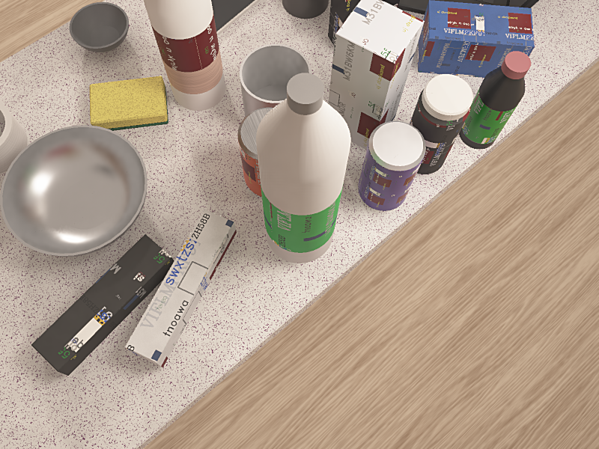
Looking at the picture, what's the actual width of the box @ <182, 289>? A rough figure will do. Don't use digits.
five centimetres

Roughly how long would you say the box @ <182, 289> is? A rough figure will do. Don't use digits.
nineteen centimetres

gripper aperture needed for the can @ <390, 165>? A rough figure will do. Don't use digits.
six centimetres

